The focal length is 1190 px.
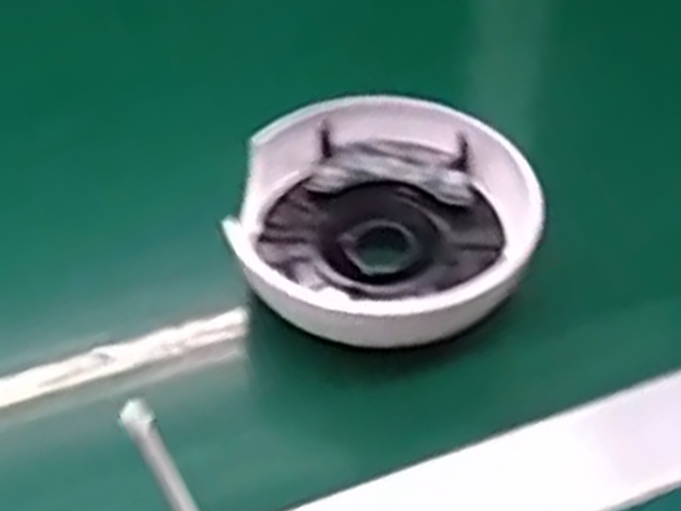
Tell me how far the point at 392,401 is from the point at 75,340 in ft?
1.289

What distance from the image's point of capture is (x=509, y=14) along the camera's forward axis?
0.931m

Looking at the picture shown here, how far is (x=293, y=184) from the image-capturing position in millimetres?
481

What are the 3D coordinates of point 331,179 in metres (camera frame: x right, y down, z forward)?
(-0.003, -0.031, 0.483)

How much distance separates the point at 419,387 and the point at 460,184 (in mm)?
104

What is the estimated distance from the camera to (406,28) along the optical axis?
0.913 metres

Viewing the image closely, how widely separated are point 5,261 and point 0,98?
0.112 m

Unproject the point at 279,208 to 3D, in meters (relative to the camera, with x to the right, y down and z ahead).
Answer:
(-0.025, -0.019, 0.480)

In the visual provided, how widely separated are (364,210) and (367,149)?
2.7cm

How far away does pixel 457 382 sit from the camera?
53.8cm

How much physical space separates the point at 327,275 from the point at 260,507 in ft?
0.382

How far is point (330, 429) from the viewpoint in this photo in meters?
0.518

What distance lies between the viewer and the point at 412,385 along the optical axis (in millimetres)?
528

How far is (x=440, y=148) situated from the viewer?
1.581 feet

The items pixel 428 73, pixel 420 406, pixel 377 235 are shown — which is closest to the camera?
pixel 377 235

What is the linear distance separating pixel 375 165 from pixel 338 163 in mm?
15

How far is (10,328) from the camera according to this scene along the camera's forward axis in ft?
2.760

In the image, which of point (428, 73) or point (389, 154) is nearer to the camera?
point (389, 154)

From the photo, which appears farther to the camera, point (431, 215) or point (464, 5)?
point (464, 5)

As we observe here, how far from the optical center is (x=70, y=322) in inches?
33.56

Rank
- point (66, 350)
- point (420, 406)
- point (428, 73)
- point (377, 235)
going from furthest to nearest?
point (428, 73) → point (66, 350) → point (420, 406) → point (377, 235)

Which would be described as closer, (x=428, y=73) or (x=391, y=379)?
(x=391, y=379)

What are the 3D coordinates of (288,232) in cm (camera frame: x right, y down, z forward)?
(-2.0, -0.9, 46.9)
